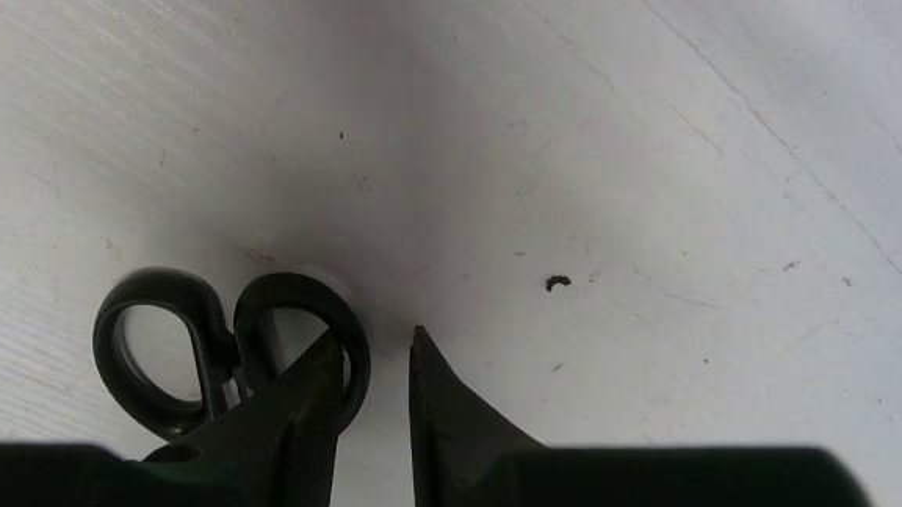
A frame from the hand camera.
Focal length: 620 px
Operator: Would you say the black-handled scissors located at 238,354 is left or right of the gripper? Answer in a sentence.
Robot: To grasp the black-handled scissors located at 238,354, the jaws have to slide left.
